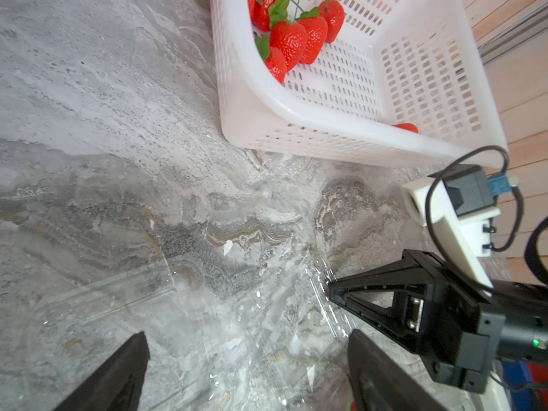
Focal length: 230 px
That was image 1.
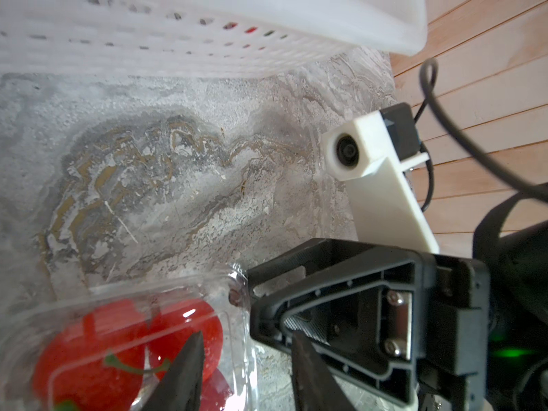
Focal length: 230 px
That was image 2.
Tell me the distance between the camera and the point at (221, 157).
161mm
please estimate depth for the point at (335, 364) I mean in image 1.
223mm
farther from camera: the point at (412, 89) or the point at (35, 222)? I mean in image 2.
the point at (412, 89)
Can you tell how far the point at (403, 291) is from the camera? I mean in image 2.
115mm
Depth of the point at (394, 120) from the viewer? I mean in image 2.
140mm
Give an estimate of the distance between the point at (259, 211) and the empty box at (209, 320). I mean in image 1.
95mm
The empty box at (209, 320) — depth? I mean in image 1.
167mm
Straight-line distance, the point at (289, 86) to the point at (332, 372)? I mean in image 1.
277mm
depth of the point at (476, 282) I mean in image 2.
111mm
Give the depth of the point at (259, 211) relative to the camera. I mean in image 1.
213mm
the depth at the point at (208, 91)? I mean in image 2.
159mm
